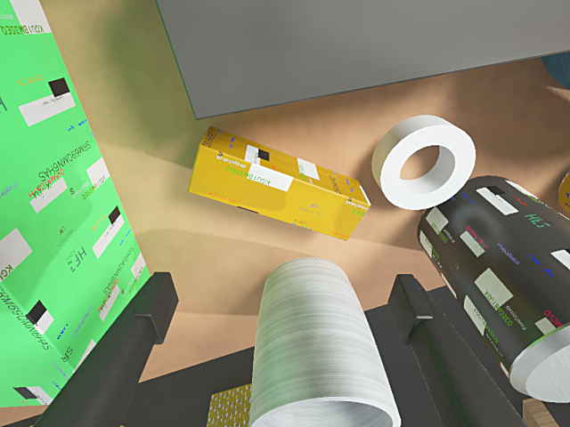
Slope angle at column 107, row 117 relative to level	0°
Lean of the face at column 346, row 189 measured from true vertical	0°
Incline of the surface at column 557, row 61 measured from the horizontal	78°
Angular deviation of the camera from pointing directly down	34°
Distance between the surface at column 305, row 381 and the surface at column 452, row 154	0.148 meters
